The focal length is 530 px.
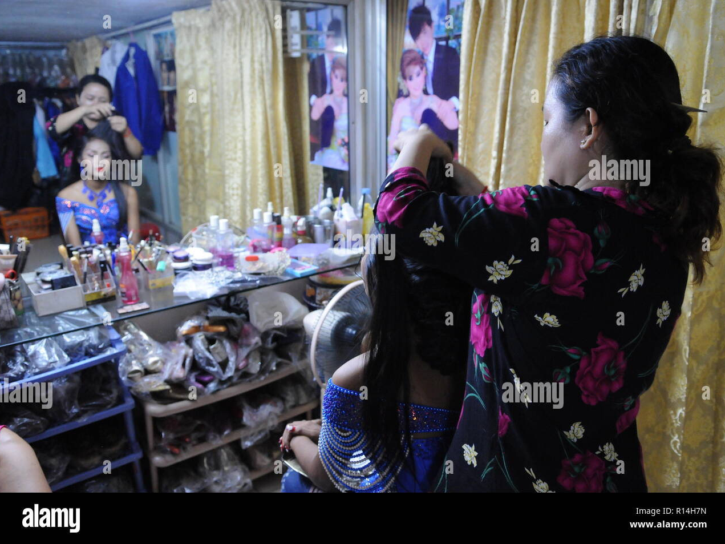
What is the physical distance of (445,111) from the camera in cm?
208

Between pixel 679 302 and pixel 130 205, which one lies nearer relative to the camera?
pixel 679 302

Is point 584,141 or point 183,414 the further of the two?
point 183,414

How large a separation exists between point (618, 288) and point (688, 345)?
915mm

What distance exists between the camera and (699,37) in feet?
4.48

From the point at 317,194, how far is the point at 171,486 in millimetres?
1229

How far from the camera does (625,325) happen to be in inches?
31.6

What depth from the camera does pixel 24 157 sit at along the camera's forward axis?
4.92 ft

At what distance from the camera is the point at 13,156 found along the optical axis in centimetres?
149

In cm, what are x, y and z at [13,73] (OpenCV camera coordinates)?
(-94, -53, 143)

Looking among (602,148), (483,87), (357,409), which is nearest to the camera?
(602,148)

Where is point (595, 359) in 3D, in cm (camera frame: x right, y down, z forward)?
(36, 13, 82)

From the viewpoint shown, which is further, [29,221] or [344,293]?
[29,221]

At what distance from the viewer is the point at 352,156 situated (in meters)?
2.32

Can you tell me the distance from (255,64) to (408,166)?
1.27 meters

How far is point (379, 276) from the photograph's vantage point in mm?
1023

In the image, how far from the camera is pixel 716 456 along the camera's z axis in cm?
155

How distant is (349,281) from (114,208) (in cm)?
85

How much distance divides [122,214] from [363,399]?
3.57 ft

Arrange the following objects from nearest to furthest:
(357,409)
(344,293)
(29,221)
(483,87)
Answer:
(357,409) < (344,293) < (29,221) < (483,87)

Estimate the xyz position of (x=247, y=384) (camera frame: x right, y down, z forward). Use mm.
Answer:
(-406, 396, 1870)

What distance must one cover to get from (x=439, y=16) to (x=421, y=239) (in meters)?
1.54

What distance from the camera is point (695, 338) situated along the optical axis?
1496mm
